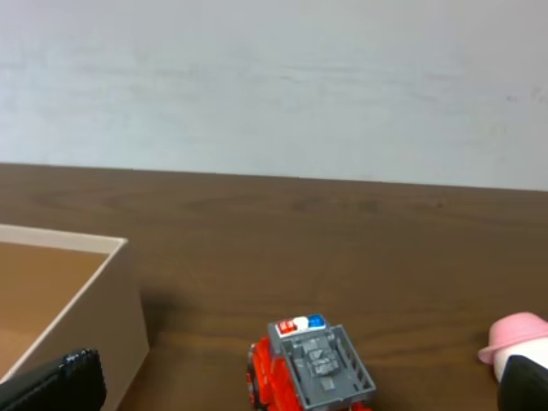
Turn the picture a quarter turn counterclockwise: would the red toy fire truck located at (312, 388) be below or above the hat located at (520, 328)? Below.
If you removed whichever of the hat located at (520, 328) or the red toy fire truck located at (312, 388) is further right in the image, which would remain? The red toy fire truck.
